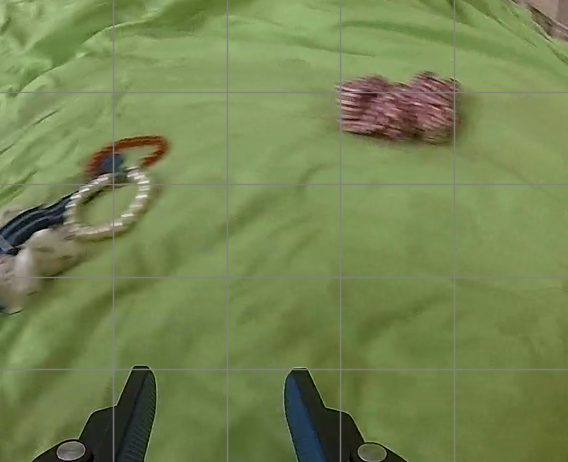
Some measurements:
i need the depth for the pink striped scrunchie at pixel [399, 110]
Roughly 24.5 centimetres
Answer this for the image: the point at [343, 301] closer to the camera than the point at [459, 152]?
Yes
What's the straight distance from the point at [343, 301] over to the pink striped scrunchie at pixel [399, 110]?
Roughly 14.0 centimetres
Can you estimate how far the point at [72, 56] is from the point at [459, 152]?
Roughly 51.0 centimetres
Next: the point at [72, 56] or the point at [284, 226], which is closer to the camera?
The point at [284, 226]
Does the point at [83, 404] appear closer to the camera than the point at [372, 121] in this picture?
Yes
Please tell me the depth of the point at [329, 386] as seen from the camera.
Roughly 15.6 centimetres
